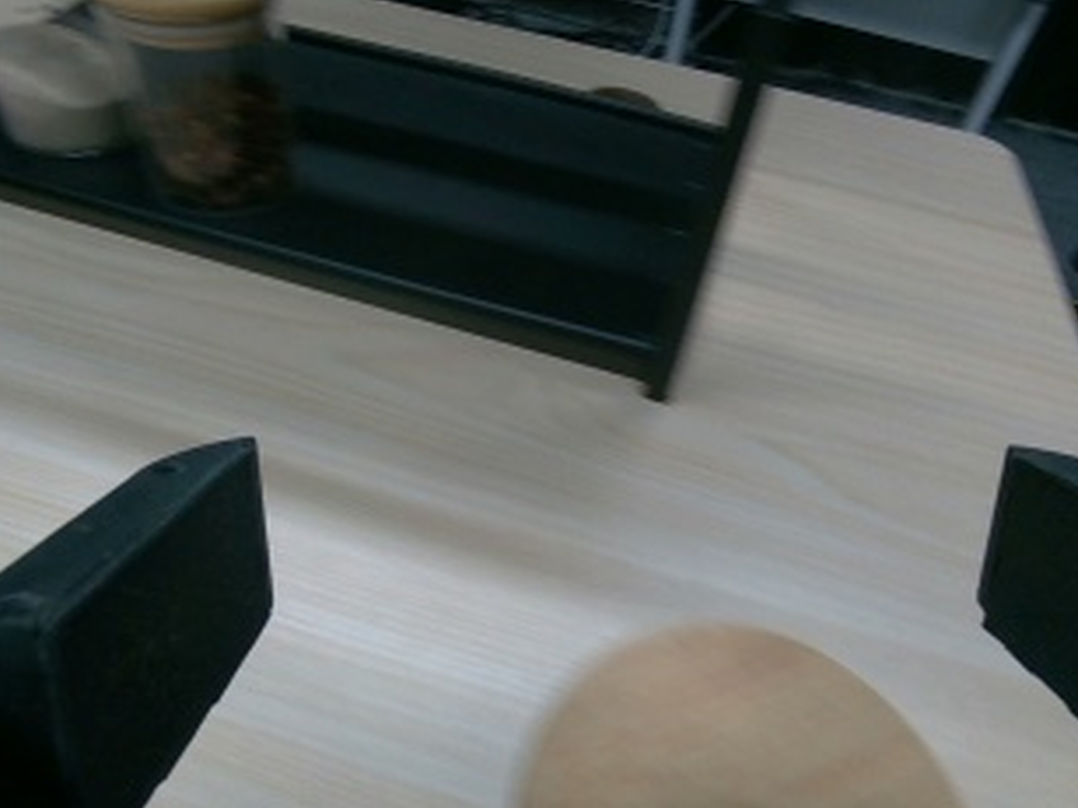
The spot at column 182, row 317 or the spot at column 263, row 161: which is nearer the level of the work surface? the spot at column 182, row 317
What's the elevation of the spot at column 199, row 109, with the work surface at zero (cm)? ~5.6 cm
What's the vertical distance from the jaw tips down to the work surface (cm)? ~11.5 cm
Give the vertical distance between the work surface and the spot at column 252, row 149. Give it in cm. ~3.7 cm
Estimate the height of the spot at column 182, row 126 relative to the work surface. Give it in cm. ~4.9 cm
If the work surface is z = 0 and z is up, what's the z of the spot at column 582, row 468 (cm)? ~0.0 cm
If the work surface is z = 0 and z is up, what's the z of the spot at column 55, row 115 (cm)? ~3.1 cm
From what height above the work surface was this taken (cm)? ~19.8 cm
